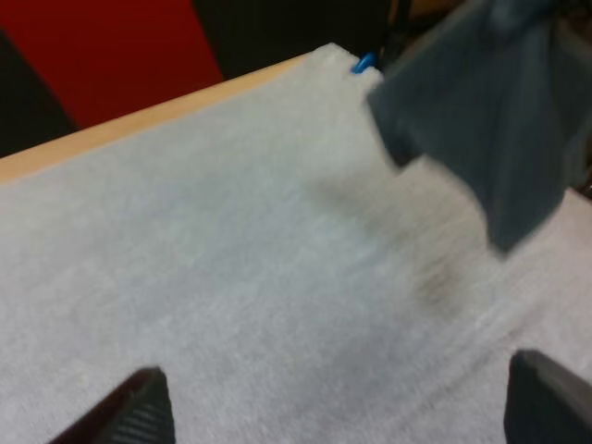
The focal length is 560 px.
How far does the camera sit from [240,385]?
0.364 metres

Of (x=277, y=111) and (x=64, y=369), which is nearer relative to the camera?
(x=64, y=369)

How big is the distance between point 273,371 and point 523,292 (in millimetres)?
203

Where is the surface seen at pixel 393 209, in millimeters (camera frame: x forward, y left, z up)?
(488, -75, 20)

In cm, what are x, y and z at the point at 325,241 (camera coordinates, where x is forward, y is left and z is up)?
(46.0, -1.5, -0.8)

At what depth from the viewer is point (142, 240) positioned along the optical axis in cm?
44.8

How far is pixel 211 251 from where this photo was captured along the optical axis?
44.5cm

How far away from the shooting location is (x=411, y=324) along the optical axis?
1.322ft

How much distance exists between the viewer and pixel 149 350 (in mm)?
383

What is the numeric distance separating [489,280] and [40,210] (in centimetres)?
36.4

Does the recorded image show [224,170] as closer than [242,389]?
No

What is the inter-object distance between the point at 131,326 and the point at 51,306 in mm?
60

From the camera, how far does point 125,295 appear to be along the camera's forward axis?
1.345 ft

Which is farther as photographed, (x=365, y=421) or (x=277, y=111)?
(x=277, y=111)

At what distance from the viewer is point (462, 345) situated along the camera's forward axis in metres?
0.395

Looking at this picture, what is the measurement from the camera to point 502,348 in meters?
0.396

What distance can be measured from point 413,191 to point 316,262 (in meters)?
0.123

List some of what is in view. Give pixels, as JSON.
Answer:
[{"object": "hanging towel", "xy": [491, 111]}]
